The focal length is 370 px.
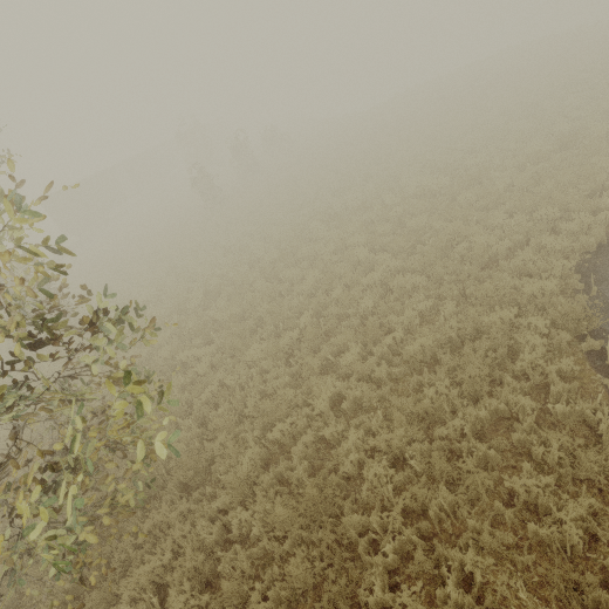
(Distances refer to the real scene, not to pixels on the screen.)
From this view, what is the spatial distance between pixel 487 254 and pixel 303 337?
16.1ft

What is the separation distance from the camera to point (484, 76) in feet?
92.1

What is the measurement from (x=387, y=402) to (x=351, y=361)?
122 centimetres

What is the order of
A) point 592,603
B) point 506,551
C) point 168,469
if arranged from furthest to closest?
point 168,469, point 506,551, point 592,603

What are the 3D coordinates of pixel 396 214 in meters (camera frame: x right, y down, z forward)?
(3.39, -3.33, 13.68)

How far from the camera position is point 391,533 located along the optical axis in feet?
17.3

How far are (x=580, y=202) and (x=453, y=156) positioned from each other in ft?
24.4

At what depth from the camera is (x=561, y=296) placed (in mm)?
7583

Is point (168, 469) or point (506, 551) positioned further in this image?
point (168, 469)

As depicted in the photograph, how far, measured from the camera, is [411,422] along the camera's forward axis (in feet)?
21.2

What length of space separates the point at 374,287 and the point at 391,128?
20.3 meters

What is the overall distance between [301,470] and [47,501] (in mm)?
4608

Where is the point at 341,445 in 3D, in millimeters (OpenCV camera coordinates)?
(636, 2426, 6645)

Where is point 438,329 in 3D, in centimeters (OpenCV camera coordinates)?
(271, 49, 765)

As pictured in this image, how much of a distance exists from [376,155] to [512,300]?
1668 cm

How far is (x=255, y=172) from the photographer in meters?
31.9

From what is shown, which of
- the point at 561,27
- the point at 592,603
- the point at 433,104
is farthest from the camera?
the point at 561,27

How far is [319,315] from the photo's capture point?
10.6 meters

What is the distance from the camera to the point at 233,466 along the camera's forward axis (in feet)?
24.1

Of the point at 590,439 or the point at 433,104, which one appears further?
the point at 433,104

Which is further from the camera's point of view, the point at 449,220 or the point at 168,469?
the point at 449,220
